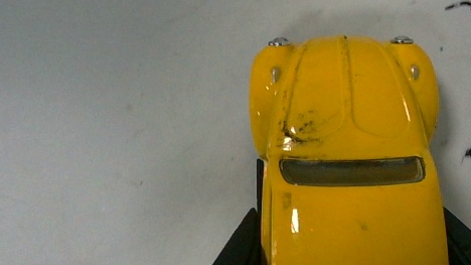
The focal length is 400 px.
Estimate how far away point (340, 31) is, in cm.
12.1
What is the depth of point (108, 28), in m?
0.12
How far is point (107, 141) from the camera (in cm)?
11.2
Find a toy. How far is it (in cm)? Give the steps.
Pixel: (345, 107)
Edge pixels: (260, 203), (440, 197)
Span in the image = √((440 − 260)² + (203 − 197)²) = 180 px
Real span ≈ 3.7 cm
Depth = focal length × real span / span in the image = 400 × 3.7 / 180 = 8.2 cm
